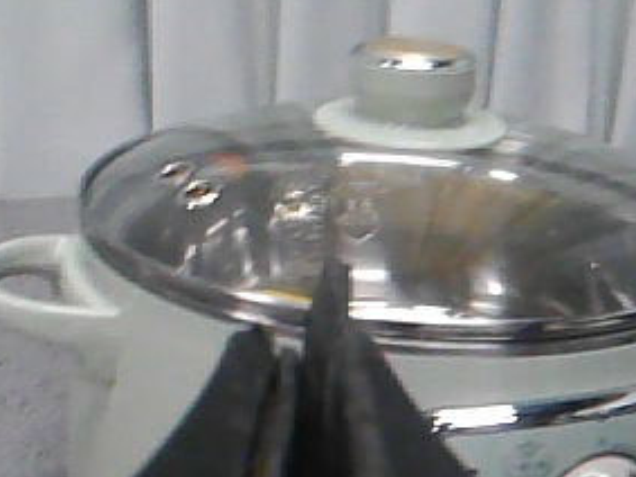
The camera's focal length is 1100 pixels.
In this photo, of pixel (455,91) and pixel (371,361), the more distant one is pixel (455,91).
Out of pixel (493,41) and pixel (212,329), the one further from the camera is pixel (493,41).
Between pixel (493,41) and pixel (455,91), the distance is 53 centimetres.
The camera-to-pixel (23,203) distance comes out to 80 centimetres.
